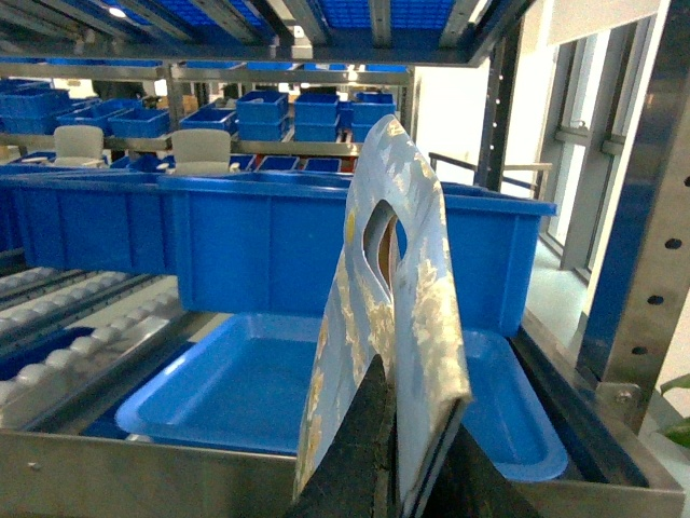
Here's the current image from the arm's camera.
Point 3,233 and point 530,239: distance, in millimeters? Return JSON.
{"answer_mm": 956}

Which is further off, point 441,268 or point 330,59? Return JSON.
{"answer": "point 330,59"}

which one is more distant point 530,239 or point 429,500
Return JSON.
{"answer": "point 530,239"}

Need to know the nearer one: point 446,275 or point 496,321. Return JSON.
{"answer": "point 446,275"}

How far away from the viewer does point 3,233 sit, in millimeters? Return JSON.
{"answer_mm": 842}

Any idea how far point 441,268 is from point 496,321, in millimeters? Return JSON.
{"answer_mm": 498}

